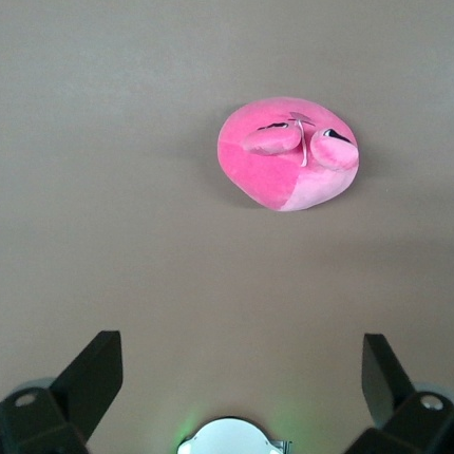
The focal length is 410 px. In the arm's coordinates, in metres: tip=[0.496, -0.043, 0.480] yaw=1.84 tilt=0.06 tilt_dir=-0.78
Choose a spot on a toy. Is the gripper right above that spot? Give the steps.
Toy: pixel (287, 150)
Spot straight below the gripper: (278, 209)
Gap right in the image ≈ 0.017 m
Gap up in the image ≈ 0.088 m
Image right, in the arm's axes = (cos(yaw), sin(yaw)) = (cos(1.84), sin(1.84)) = (-0.266, 0.964)
Image up, in the arm's axes = (-sin(yaw), cos(yaw)) = (-0.964, -0.266)
Move = gap right × image right + gap up × image up = 0.017 × (-0.266, 0.964) + 0.088 × (-0.964, -0.266) = (-0.089, -0.007) m
New position = tip + move = (0.496, -0.043) + (-0.089, -0.007) = (0.407, -0.050) m
Length of the move = √((-0.089)² + (-0.007)²) = 0.089 m
Lined up (within 0.02 m)? 0.089 ≥ 0.02, so no
